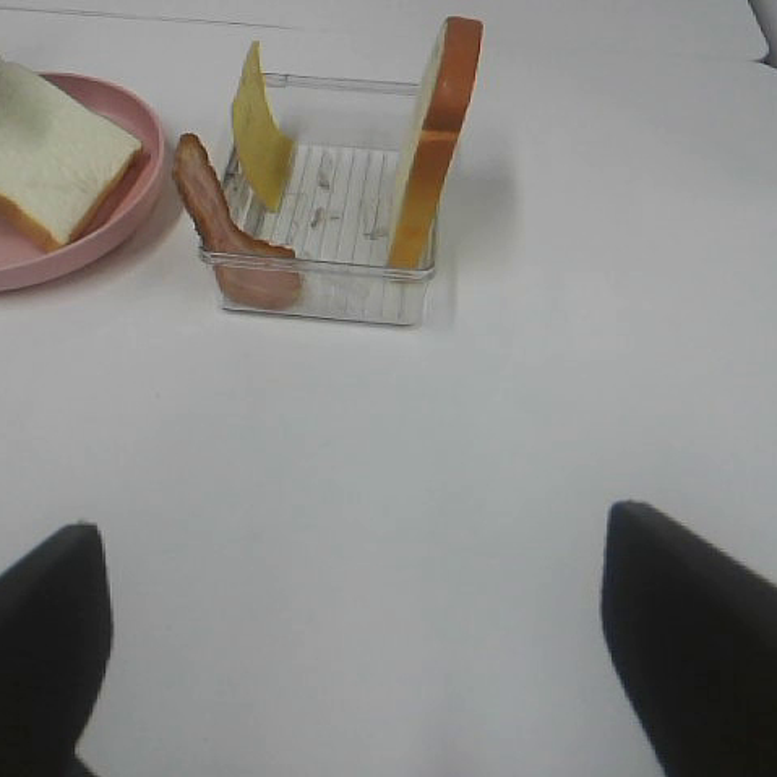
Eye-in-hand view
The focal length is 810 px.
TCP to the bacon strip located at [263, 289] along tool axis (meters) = 0.346
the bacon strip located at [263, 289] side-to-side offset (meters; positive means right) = -0.039
